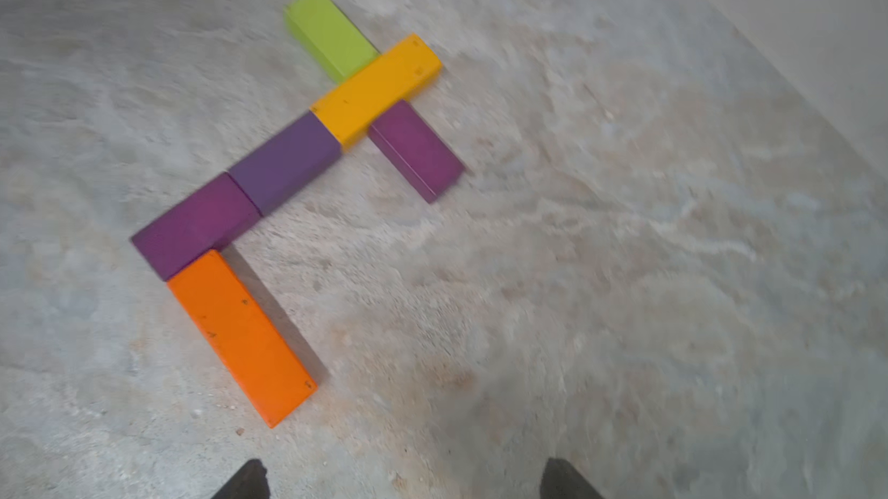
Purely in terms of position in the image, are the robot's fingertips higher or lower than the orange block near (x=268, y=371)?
In the image, the robot's fingertips appear lower than the orange block near (x=268, y=371).
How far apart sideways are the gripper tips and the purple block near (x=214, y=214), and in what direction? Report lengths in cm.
Around 10.9 cm to the left.
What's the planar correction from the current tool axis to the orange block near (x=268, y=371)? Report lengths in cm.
In the end effector's frame, pointing the fingers straight at the orange block near (x=268, y=371) calls for a shift of 7.2 cm to the left and 4.1 cm down.
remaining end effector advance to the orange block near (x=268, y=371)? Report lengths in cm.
The orange block near (x=268, y=371): 8.3 cm.
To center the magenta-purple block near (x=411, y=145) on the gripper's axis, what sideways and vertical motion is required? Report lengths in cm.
It's 0.2 cm to the right and 4.9 cm up in the gripper's frame.
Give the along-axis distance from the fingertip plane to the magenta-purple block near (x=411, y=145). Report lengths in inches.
Around 7.1 in forward.
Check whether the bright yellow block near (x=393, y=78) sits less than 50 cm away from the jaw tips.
yes
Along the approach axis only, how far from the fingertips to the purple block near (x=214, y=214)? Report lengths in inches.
Something like 5.2 in.
